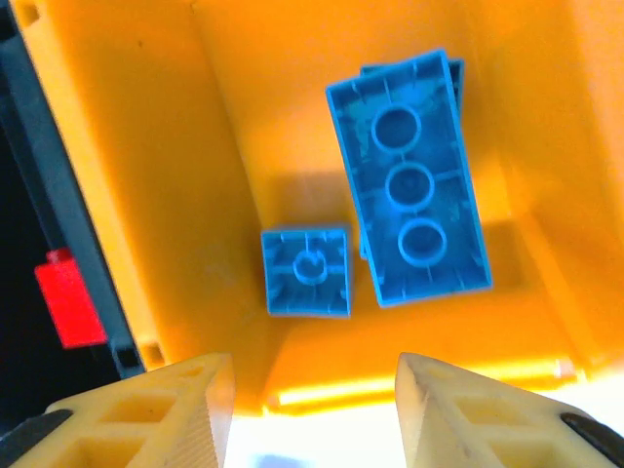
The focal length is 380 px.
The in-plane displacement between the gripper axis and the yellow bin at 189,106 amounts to 4.4 cm to the left and 5.2 cm up.
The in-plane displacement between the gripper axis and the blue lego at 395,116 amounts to 2.1 cm to the right and 5.4 cm up.
